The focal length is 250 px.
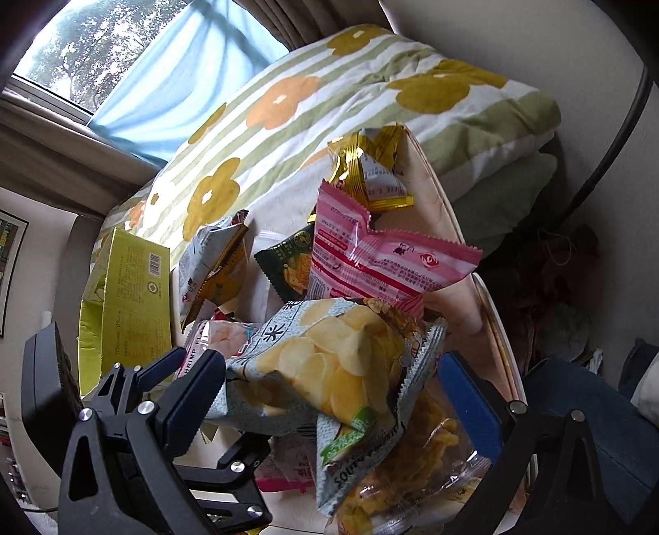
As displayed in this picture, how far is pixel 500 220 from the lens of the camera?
41.0cm

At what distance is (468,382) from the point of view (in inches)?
3.20

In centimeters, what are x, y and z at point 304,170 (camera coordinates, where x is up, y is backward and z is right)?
(12.8, -27.2, -2.9)

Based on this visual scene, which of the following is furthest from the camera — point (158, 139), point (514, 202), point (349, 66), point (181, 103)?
point (158, 139)

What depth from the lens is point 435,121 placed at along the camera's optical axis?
1.115ft

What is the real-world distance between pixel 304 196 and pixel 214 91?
1294 millimetres

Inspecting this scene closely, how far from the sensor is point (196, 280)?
0.207 metres

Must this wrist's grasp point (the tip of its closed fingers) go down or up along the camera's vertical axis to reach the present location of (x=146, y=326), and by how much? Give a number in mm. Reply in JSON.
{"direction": "down", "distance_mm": 27}

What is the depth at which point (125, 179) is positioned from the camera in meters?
1.095

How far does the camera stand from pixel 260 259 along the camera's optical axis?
0.204 m

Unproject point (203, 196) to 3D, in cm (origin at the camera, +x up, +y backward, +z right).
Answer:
(27.0, -70.1, -39.9)

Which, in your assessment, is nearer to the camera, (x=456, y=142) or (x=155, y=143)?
(x=456, y=142)

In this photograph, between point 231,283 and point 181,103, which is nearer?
point 231,283

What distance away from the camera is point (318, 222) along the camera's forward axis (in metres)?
0.161

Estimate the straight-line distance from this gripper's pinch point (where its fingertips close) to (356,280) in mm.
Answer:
45

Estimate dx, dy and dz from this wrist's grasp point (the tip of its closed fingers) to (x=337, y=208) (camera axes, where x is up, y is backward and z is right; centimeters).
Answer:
(8.2, -2.7, 0.4)

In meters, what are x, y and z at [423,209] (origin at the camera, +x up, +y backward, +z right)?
(0.058, -0.190, 0.077)

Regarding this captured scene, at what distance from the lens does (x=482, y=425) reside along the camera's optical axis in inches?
2.59

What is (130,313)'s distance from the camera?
0.859ft

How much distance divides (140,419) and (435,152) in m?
0.436

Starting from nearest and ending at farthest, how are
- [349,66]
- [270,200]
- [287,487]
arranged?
[287,487]
[270,200]
[349,66]

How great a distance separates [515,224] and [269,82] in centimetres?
93.3

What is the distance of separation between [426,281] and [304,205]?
0.168 m

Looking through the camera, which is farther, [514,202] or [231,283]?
[514,202]

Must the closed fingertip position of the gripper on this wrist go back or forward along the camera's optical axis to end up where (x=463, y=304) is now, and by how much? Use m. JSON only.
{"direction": "forward", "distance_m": 0.034}

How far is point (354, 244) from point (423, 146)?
305 mm

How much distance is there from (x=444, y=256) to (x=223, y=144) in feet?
2.900
